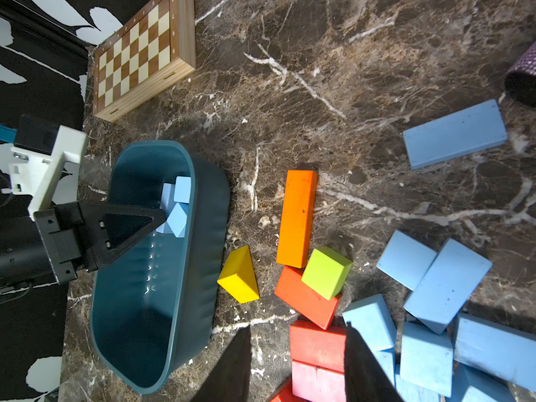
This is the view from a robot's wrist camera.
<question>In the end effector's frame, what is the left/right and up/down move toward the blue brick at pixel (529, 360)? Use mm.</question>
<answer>Aligning the claw with the blue brick at pixel (529, 360) in the tool frame takes 145 mm to the right and 54 mm down.</answer>
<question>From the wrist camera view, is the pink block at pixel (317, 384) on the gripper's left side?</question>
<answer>nope</answer>
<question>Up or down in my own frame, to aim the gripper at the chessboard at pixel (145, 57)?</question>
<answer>For pointing at the chessboard at pixel (145, 57), the required vertical shift in gripper coordinates is up.</answer>
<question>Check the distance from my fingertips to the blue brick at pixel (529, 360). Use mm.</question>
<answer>Around 157 mm to the blue brick at pixel (529, 360).</answer>
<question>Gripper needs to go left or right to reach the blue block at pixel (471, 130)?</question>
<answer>Hmm, right.</answer>
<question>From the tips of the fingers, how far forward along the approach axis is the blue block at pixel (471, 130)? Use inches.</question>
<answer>Looks like 4.3 in.</answer>
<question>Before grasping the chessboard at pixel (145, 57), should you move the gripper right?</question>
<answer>nope</answer>
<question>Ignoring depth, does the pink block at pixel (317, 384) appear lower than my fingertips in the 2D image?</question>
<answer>Yep.</answer>
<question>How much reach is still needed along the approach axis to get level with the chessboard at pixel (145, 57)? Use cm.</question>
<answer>Roughly 33.8 cm ahead of the tips.</answer>
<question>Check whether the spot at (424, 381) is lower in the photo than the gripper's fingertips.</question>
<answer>Yep.</answer>
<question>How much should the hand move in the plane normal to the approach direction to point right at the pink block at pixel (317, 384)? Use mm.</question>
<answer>Aligning the claw with the pink block at pixel (317, 384) in the gripper's own frame takes 18 mm to the right and 131 mm down.</answer>
